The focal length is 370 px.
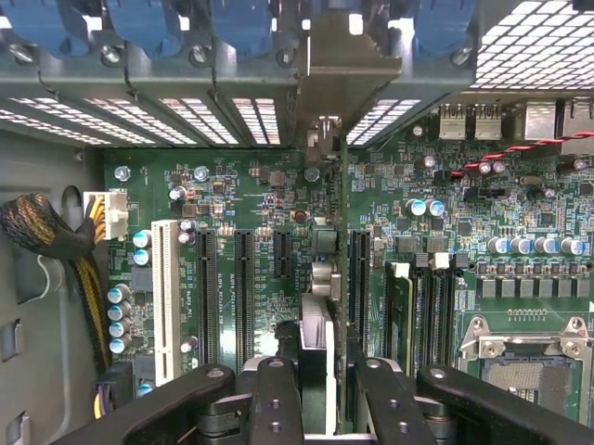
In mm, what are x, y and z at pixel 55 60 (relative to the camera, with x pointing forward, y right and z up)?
(82, -55, 38)

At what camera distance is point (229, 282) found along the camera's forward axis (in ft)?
0.64

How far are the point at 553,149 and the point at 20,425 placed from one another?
0.852 ft

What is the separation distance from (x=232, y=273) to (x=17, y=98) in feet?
0.40

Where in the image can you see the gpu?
(341,269)

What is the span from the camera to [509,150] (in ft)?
0.52

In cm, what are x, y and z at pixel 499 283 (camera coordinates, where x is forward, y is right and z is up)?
(19.6, 11.0, -3.0)

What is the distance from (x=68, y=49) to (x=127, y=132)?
2.81 inches

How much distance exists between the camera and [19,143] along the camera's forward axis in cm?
14.0

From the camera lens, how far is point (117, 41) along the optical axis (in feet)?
0.27

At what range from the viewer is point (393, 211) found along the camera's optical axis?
19.6 cm

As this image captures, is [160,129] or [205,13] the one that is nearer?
[205,13]

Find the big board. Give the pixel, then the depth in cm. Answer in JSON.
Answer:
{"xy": [270, 200], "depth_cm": 19.4}

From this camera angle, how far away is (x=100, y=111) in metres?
0.11

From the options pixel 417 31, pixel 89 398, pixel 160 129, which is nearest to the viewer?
pixel 417 31

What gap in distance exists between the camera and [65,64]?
83mm

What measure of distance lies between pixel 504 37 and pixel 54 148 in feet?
0.59

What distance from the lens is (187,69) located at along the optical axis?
8.4cm

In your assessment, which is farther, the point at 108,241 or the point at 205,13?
the point at 108,241
